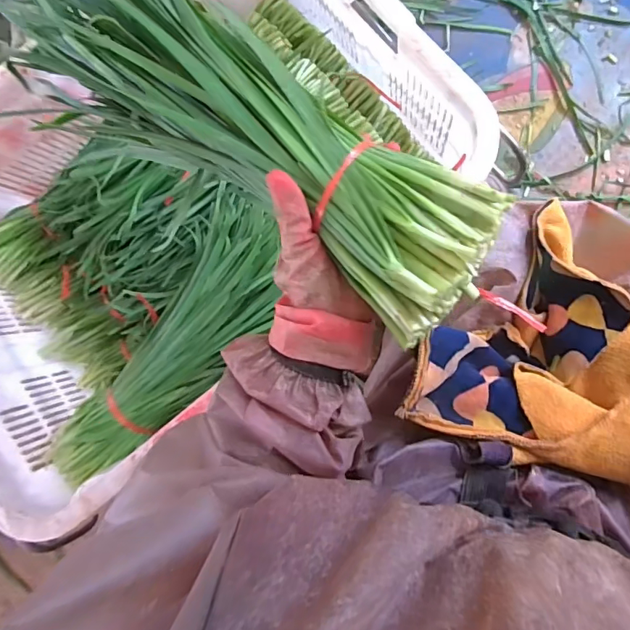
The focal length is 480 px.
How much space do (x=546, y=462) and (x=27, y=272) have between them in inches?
29.65

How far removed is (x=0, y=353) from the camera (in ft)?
2.401

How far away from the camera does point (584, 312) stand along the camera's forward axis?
385 millimetres

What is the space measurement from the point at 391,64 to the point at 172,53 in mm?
347

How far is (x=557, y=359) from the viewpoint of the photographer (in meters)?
0.403

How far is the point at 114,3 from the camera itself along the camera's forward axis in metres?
0.318

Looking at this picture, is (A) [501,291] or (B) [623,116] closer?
(A) [501,291]

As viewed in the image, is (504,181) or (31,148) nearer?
(504,181)

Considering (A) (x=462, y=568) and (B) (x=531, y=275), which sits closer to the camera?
(A) (x=462, y=568)

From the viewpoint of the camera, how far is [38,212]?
2.440ft

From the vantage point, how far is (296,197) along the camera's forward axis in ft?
0.954

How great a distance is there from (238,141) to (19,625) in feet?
0.853

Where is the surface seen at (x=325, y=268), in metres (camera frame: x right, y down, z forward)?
(0.009, -0.034, 0.316)

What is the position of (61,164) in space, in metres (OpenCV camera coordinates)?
(-0.377, -0.237, 0.750)

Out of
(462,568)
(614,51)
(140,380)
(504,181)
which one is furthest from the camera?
(614,51)

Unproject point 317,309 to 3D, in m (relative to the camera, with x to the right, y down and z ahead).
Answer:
(0.004, -0.007, 0.319)

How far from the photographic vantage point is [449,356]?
1.253ft

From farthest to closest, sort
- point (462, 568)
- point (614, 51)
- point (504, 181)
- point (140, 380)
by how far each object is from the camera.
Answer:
point (614, 51)
point (140, 380)
point (504, 181)
point (462, 568)

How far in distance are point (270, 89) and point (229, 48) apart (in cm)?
4.5

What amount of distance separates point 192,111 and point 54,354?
23.24 inches

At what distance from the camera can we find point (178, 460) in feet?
1.208

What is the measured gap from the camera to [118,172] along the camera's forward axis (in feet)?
2.170

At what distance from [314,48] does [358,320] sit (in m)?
0.533
